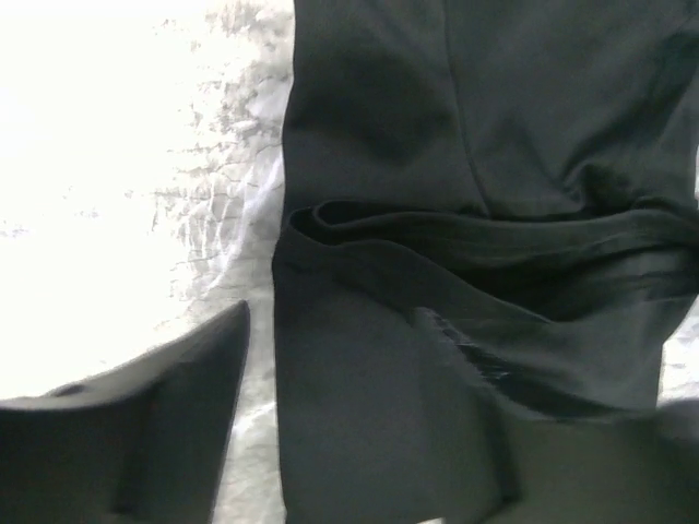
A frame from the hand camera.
Question: Tell me whether the spot at column 318, row 180 is closer to the camera than the spot at column 646, row 195. Yes or no?
Answer: Yes.

Question: Tell me whether the spot at column 627, row 170 is closer to the camera than the spot at column 188, row 250. Yes or no?
Answer: No.

Question: Tell me whether the spot at column 165, row 282 is closer to the camera than the spot at column 59, row 156. Yes or no?
Answer: No.

Question: I'd like the distance from the camera to the spot at column 324, row 187.
Answer: The spot at column 324, row 187 sits about 17.7 cm away.

Question: What's the straight distance from the spot at column 324, row 187 over to the spot at column 318, row 180?
Answer: It's about 0.4 cm.

Question: Q: distance between the spot at column 188, row 250 and the spot at column 646, row 195?
Answer: About 22.9 cm apart.

Question: Report the point-to-point distance between the spot at column 165, row 282 and the spot at column 59, row 156.
Answer: Somewhere around 6.0 cm.

